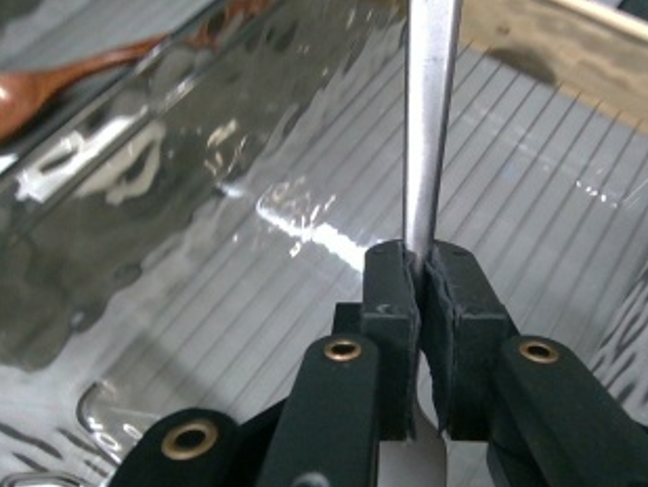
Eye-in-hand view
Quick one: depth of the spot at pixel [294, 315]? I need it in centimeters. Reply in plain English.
From the lens, the spot at pixel [294, 315] is about 18.3 cm away.
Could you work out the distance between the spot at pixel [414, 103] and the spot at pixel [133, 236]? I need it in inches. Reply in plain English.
The real-world distance between the spot at pixel [414, 103] and the spot at pixel [133, 236] is approximately 4.7 in.
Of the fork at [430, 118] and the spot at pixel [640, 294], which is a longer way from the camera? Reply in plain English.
When the fork at [430, 118] and the spot at pixel [640, 294] are compared by camera distance, the farther is the spot at pixel [640, 294].
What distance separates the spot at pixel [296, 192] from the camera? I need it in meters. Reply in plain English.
Looking through the camera, the spot at pixel [296, 192] is about 0.205 m away.
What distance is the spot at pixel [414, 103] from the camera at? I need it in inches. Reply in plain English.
From the viewpoint of this photo, the spot at pixel [414, 103] is 3.2 in away.
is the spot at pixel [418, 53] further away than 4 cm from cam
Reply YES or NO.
YES
